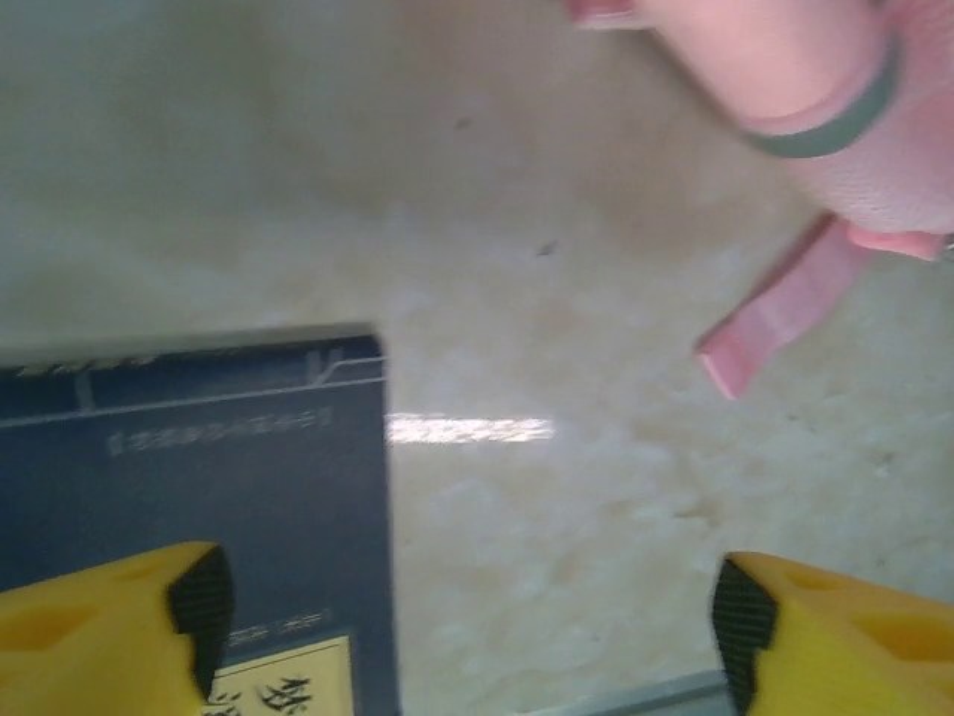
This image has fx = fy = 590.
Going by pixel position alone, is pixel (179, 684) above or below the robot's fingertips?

In the picture, pixel (179, 684) is below the robot's fingertips.

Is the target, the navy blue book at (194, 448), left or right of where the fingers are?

Going by the photo, left.

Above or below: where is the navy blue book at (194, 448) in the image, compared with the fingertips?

The navy blue book at (194, 448) appears above the fingertips in the image.

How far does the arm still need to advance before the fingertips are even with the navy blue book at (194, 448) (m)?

0.047 meters ahead.

